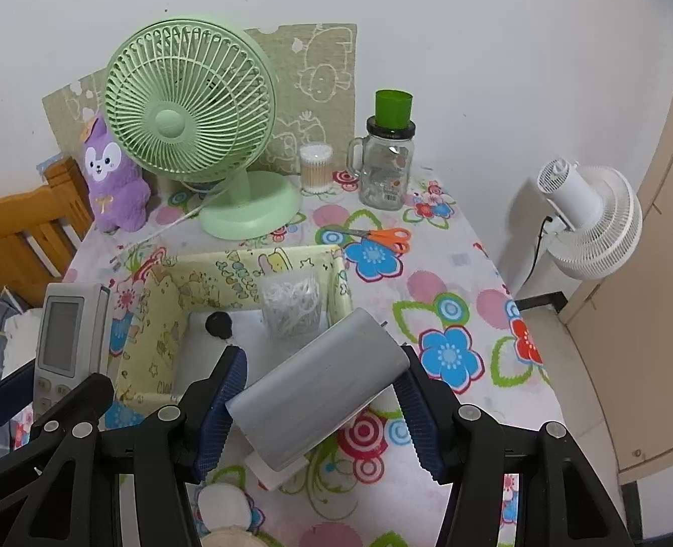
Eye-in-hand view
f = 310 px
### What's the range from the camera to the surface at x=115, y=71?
21.3 cm

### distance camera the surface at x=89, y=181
39.7 cm

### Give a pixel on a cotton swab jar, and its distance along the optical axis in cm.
x=317, y=169, 48.7 cm

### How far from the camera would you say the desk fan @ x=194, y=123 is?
26.6 cm

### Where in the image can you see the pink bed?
pink bed not found

